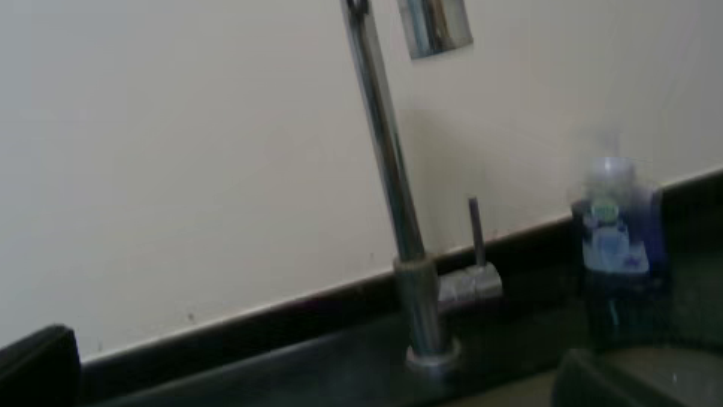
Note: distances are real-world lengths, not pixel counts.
How much distance lies between point (613, 3) and point (714, 298), point to point? A rough figure will do.
Somewhere around 311 millimeters.
camera to point (12, 365) distance pls
A rough figure will do.
About 75 millimeters from the camera.
Under 700 millimeters from the camera, point (714, 298)? True or false?
true
hey which is further back, point (540, 90) or point (32, 124)
Point (540, 90) is further away.
In this picture, how far from the camera is point (88, 258)? A rough figure will do.
It's 492 millimeters away.
Estimate depth: point (613, 3). A rough figure will do.
The depth is 543 millimeters.
Kindly provide the distance between point (223, 181) and point (88, 258). A rough figure will do.
It comes to 164 millimeters.
Need depth of point (223, 181) from the camera. A rough figure will do.
Somewhere near 502 millimeters.
